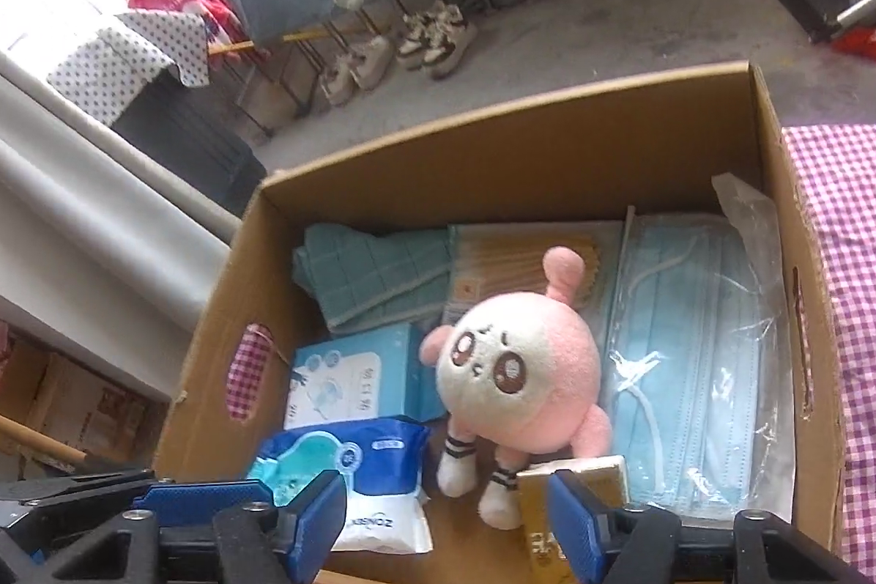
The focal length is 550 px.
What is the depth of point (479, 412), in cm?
28.6
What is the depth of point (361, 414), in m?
0.38
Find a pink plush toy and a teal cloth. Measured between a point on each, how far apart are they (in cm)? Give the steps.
Pink plush toy: at (518, 379), depth: about 27.4 cm
Teal cloth: at (372, 270), depth: about 41.2 cm
Difference across the image: about 12.0 cm
Depth difference = 41.2 - 27.4 = 13.8 cm
Total distance = sqrt(difference across the image^2 + depth difference^2) = sqrt(12.0^2 + 13.8^2) = 18.3 cm
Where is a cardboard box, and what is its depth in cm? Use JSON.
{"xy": [811, 262], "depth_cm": 18.6}
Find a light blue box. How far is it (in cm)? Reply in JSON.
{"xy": [350, 387], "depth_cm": 38.9}
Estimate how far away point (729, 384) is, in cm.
26.9
